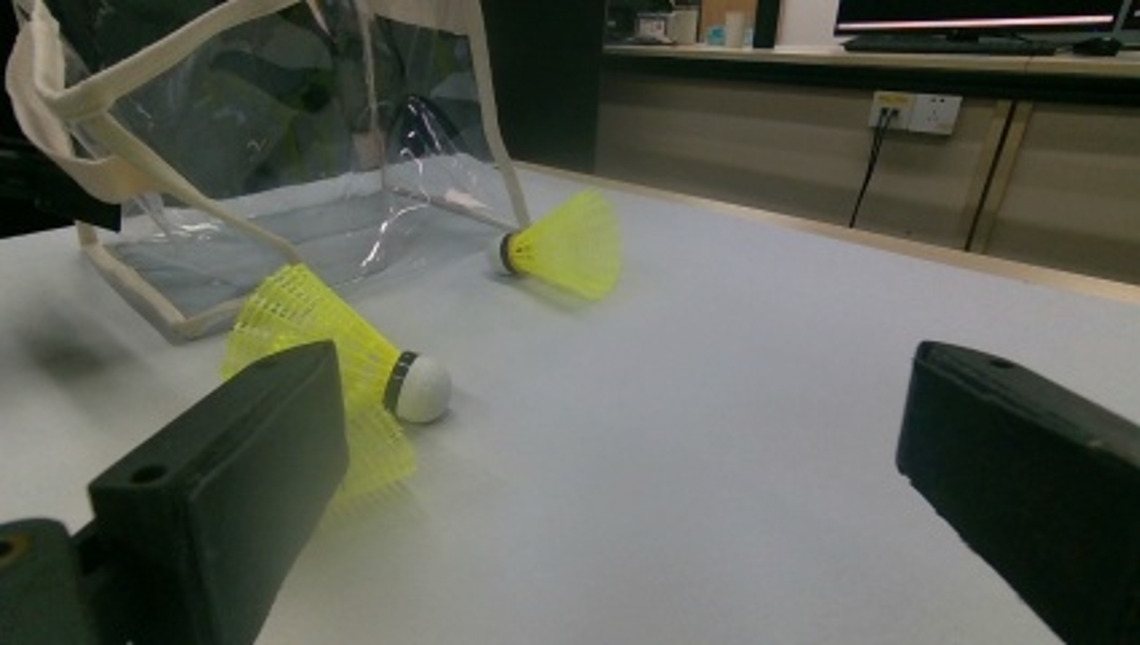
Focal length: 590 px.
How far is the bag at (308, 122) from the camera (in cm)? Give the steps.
Physical size ≈ 22.7 cm
Endpoints: (73, 177), (489, 81)
Size in the image = √((489 − 73)² + (177 − 81)²) = 427 px
Depth = focal length × physical size ÷ size in the image = 590 × 22.7 ÷ 427 = 31.4 cm
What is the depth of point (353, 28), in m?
0.324
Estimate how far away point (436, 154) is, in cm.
40.8
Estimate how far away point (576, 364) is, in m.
0.283
